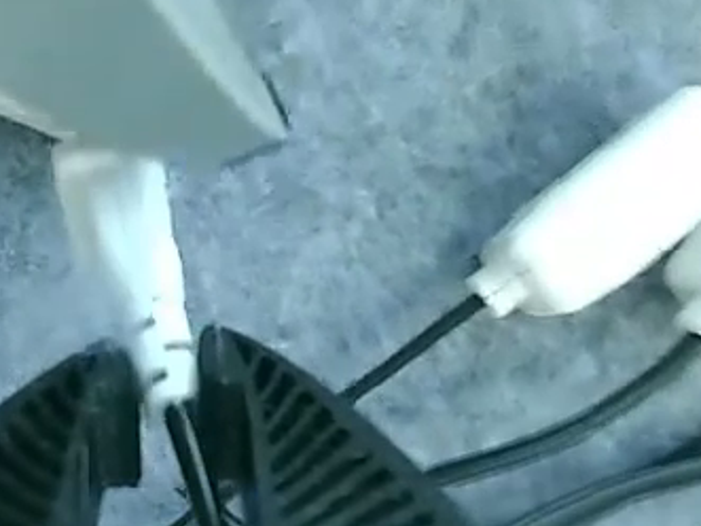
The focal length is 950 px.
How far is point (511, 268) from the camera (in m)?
0.176
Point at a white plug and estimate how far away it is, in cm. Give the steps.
Pixel: (659, 177)
Endpoints: (576, 168), (651, 263)
Apparent size = sqrt((651 - 576)^2 + (263 - 168)^2) = 121 px
Real size: about 2.1 cm
Distance = focal length * real size / apparent size = 950 * 2.1 / 121 = 16.5 cm
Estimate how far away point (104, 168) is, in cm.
13.8
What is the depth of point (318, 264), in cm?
20.2
